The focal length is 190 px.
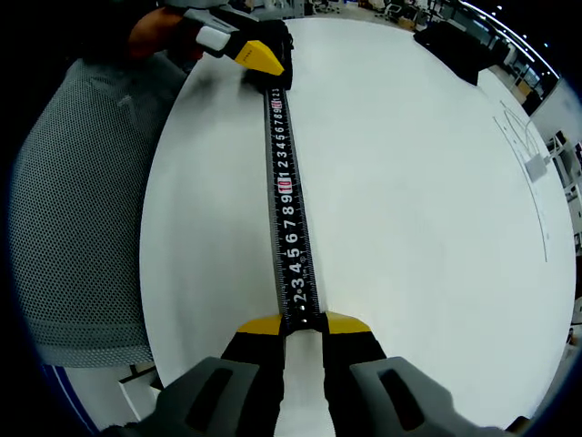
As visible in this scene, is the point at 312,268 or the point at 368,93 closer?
the point at 312,268

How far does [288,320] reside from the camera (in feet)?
0.36

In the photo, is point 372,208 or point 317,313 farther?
point 372,208

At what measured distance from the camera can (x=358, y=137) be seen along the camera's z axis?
16.2 cm

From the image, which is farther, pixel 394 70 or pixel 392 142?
pixel 394 70

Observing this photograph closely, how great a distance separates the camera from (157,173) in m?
0.17

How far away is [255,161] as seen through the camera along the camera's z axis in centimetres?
15.9

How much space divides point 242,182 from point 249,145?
4.0 centimetres

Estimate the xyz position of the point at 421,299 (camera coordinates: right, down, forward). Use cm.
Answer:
(9.5, 5.8, 12.0)

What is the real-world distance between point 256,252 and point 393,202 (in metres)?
0.11

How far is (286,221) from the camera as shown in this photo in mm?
131

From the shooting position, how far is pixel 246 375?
0.05 meters

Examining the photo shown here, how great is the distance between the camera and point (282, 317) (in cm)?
10.1

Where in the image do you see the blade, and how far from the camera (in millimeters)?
(289, 209), 133 millimeters

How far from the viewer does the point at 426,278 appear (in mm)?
125

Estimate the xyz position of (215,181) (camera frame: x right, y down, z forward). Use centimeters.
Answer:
(-7.3, -3.7, 15.6)

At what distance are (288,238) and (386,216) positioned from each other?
77 millimetres

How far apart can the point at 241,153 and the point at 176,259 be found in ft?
0.36

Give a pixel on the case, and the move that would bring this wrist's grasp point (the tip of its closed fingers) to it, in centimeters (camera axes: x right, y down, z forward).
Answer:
[286, 66], offset (-1.7, -22.8, 2.8)
